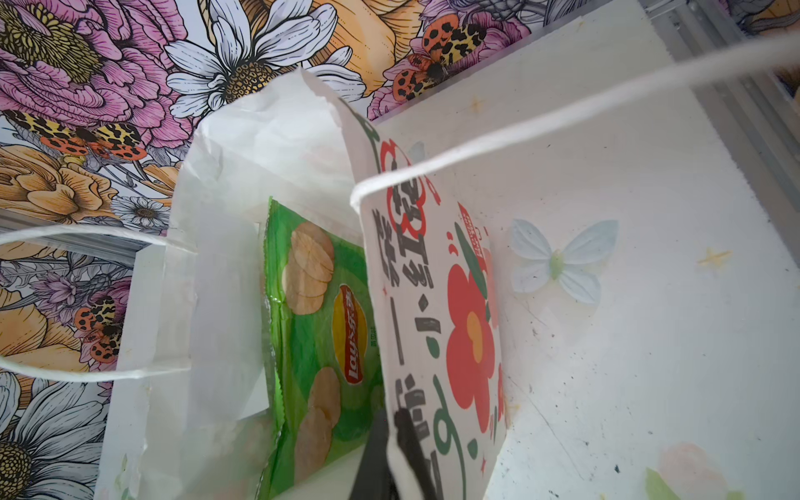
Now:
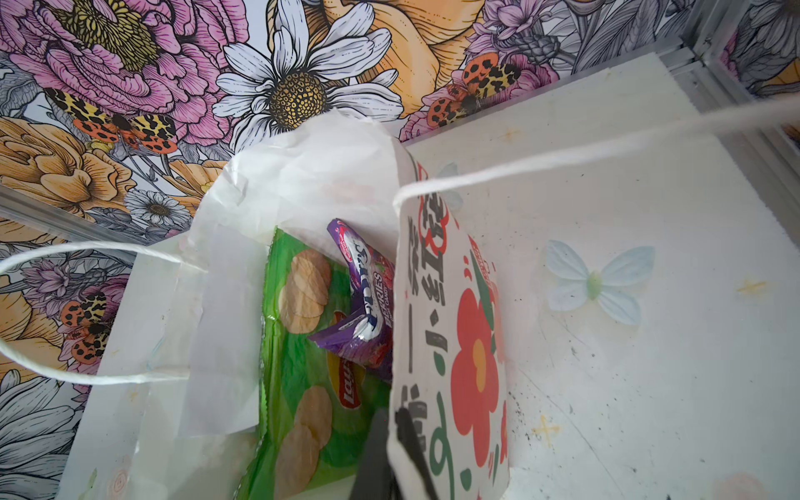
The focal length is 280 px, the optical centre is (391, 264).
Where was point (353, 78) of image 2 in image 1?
[305, 61]
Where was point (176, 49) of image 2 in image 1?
[118, 55]
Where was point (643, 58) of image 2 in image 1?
[618, 1]
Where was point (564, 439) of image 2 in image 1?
[523, 416]
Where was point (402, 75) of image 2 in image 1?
[357, 51]
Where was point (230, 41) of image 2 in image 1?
[169, 40]
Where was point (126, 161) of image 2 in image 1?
[102, 171]
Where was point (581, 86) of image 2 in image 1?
[551, 40]
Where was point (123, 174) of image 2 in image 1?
[103, 183]
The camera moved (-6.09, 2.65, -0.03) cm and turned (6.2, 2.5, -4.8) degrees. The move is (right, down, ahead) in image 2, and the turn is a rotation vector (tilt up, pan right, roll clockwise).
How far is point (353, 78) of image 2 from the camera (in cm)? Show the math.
In image 1: (305, 61)
Lens distortion: small, but non-square pixels can throw off triangulation
Estimated depth ≈ 42.0 cm
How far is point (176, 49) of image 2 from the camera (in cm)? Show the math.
In image 1: (118, 55)
Lens distortion: small, but non-square pixels can throw off triangulation
Estimated depth ≈ 37.2 cm
